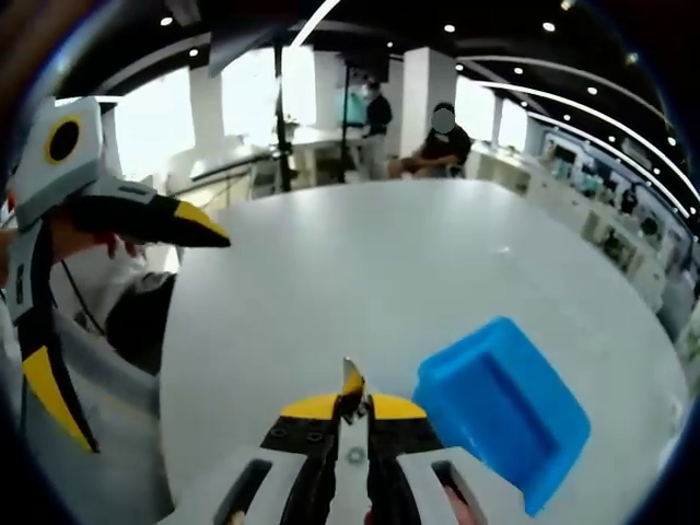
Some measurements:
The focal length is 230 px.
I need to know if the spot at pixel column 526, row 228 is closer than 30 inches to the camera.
Yes.

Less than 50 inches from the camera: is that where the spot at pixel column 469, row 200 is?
Yes.

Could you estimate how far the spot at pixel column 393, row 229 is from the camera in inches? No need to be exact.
17 inches.

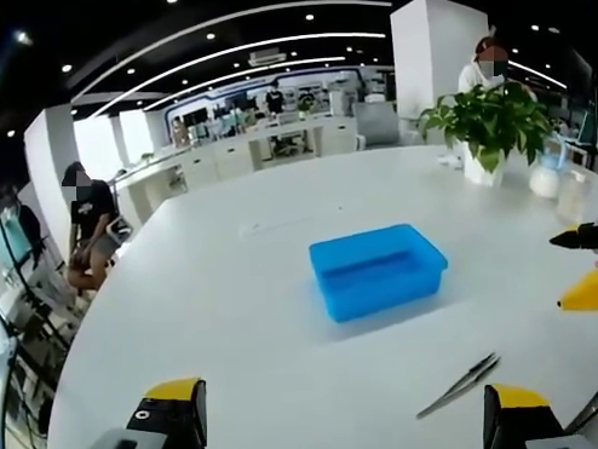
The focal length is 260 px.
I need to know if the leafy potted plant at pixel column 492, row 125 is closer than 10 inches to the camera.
No.

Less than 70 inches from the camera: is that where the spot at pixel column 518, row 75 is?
No.

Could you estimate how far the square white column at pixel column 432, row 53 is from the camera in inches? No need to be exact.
83 inches.

